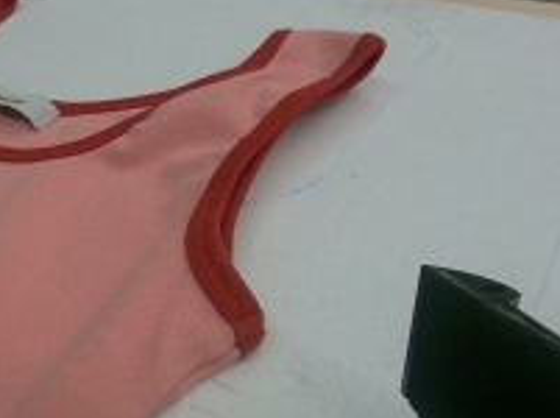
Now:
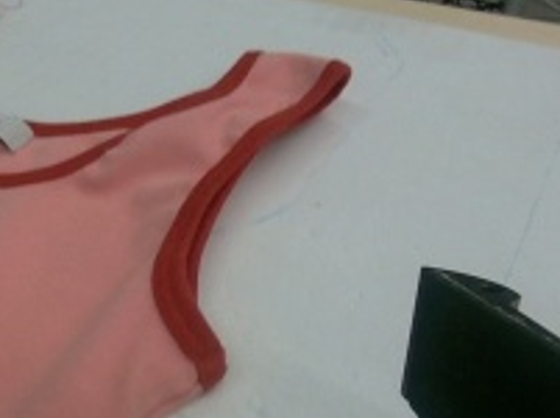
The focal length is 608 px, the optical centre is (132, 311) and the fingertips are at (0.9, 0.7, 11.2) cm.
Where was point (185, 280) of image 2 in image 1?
[220, 242]
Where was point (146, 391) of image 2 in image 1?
[181, 353]
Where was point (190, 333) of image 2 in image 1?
[227, 294]
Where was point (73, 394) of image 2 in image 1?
[104, 356]
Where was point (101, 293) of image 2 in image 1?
[131, 261]
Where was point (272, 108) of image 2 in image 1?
[305, 80]
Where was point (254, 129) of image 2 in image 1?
[287, 99]
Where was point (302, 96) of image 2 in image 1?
[335, 69]
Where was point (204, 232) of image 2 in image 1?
[238, 199]
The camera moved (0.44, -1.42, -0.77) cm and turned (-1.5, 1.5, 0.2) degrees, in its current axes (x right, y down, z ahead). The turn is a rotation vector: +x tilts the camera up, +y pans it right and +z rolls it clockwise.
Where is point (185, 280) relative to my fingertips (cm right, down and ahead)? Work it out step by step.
Same point in image 1: (220, 242)
Lens distortion: small
Without the rotation = (220, 242) rotated by (1.5, -1.5, -0.2) degrees = (204, 226)
Shift in y = 226 - 280 = -54 px
Pixels from centre = 226 - 311 = -85 px
Depth = (focal length · move down - pixels from centre · move ahead) / shift = (608 · (-1.42) - (-85) · (-0.77)) / (-54) = (-863.36 - 65.45) / (-54) = -928.81 / (-54) = 17.2 cm
Right of the camera = (x - centre x) · depth / focal length = (185 - 132) · 17.2 / 608 = 1.5 cm
Down from the camera = (y - centre y) · depth / focal length = (280 - 311) · 17.2 / 608 = -0.9 cm
From the fingertips = (right, down, depth) - fingertips = (1.5, -0.9, 17.2) - (0.9, 0.7, 11.2) = (0.6, -1.6, 6.0) cm
Is that point where the fingertips would close? no
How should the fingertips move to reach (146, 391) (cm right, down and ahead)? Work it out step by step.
Same point in image 1: (181, 353)
Lens distortion: small
Without the rotation = (181, 353) rotated by (1.5, -1.5, -0.2) degrees = (165, 337)
Shift in y = 337 - 391 = -54 px
Pixels from centre = 337 - 311 = 26 px
Depth = (focal length · move down - pixels from centre · move ahead) / shift = (608 · (-1.42) - 26 · (-0.77)) / (-54) = (-863.36 - (-20.02)) / (-54) = -843.34 / (-54) = 15.6 cm
Right of the camera = (x - centre x) · depth / focal length = (146 - 132) · 15.6 / 608 = 0.4 cm
Down from the camera = (y - centre y) · depth / focal length = (391 - 311) · 15.6 / 608 = 2.1 cm
From the fingertips = (right, down, depth) - fingertips = (0.4, 2.1, 15.6) - (0.9, 0.7, 11.2) = (-0.5, 1.4, 4.4) cm
Is that point where the fingertips would close? no
